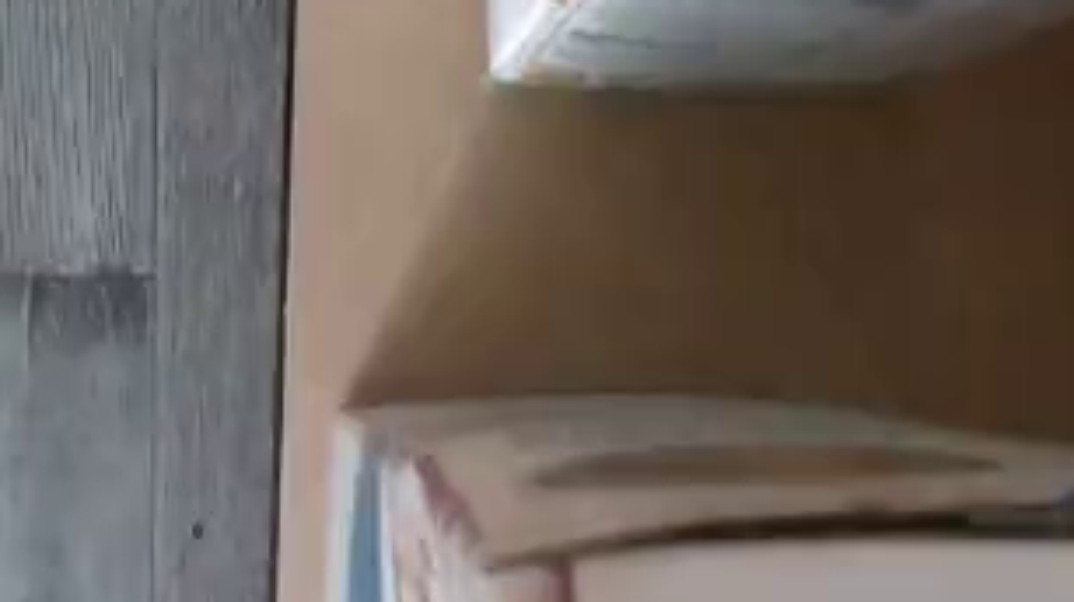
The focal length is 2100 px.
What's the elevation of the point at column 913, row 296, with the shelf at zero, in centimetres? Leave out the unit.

0.0

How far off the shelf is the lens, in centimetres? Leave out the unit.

31.0

